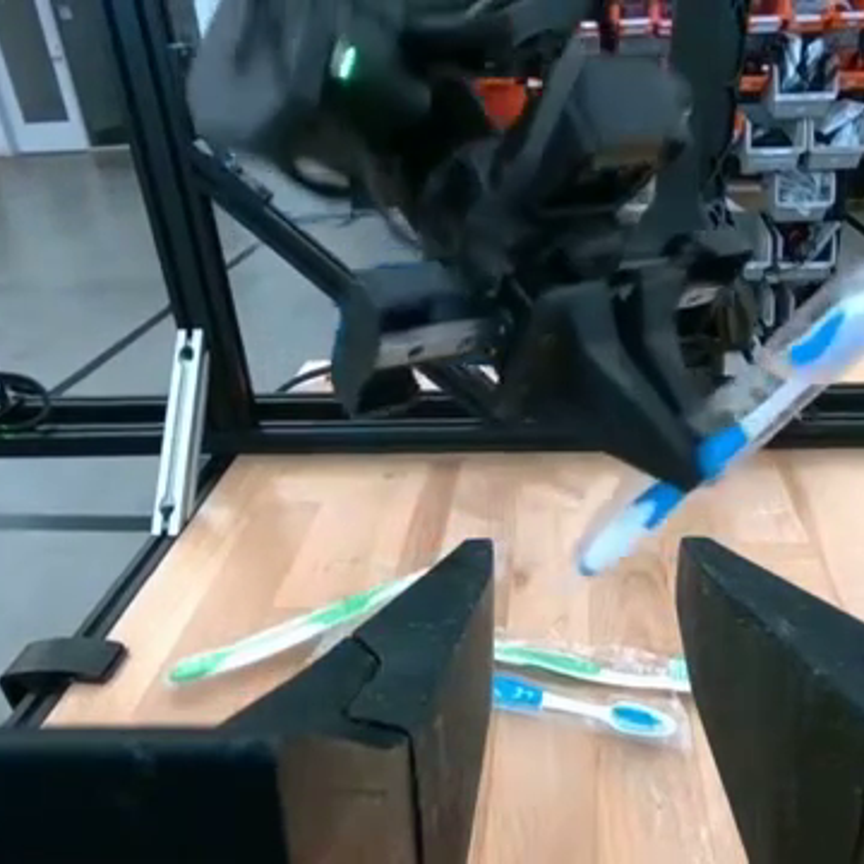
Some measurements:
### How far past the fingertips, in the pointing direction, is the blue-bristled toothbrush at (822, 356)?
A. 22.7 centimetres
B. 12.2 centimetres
B.

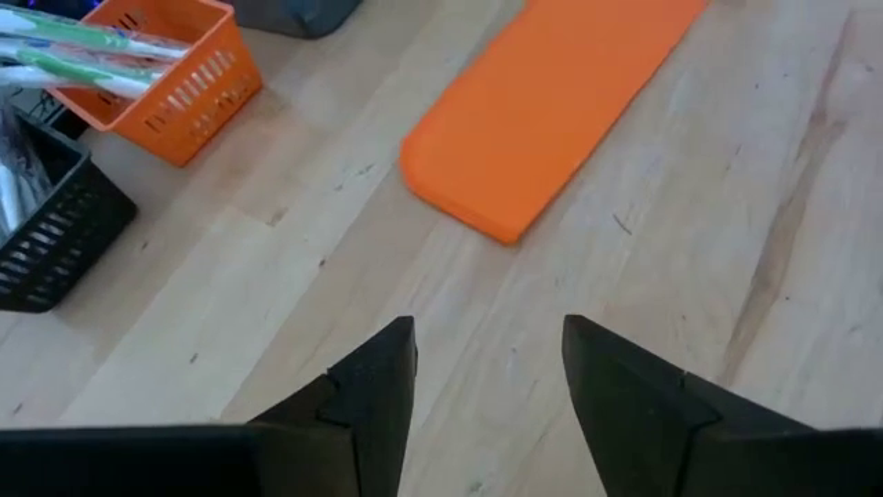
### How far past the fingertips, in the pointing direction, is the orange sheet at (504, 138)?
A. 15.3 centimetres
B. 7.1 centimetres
A.

